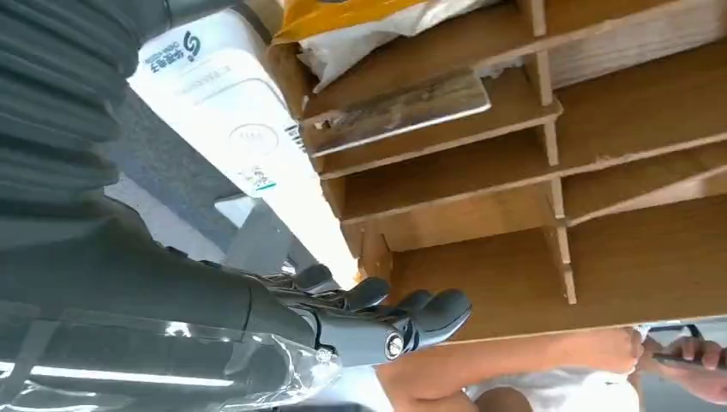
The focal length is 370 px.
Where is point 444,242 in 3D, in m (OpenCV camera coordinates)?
(0.052, 0.022, 0.241)

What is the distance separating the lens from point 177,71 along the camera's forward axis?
0.200 meters

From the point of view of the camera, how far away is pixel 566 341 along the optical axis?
22.05 inches

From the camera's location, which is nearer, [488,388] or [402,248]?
[402,248]

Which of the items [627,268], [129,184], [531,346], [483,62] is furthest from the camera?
[129,184]

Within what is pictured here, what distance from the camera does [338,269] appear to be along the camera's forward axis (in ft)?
1.428

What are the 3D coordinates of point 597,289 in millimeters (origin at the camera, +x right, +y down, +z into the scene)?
(123, 43, 193)

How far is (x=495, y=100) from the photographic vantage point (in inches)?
6.27

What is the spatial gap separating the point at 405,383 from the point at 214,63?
520 millimetres

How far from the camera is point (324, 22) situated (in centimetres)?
14.9

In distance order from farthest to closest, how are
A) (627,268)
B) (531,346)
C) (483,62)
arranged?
(531,346) > (627,268) > (483,62)

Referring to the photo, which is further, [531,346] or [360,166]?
[531,346]

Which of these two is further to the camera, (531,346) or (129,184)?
(129,184)

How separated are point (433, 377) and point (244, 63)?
0.515 meters

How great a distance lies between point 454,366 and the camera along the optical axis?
553mm

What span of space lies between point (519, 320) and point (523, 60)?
131 mm

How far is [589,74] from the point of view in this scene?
0.588ft

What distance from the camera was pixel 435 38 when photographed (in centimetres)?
15.6

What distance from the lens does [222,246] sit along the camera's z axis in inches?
74.26

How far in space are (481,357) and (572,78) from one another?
0.474 metres

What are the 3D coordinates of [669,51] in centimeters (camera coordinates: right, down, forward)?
(14.2, -7.3, 17.0)

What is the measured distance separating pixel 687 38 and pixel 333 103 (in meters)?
0.163

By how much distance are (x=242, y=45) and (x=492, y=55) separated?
0.127 meters
